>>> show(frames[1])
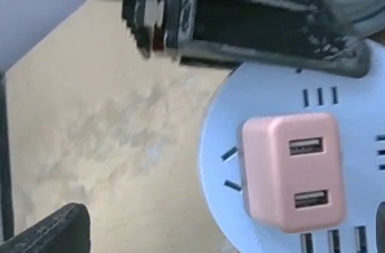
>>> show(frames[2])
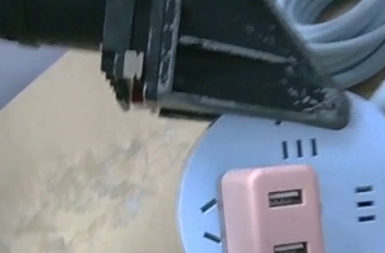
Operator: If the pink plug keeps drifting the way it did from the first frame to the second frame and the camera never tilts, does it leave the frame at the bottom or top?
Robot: bottom
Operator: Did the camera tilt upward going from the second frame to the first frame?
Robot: no
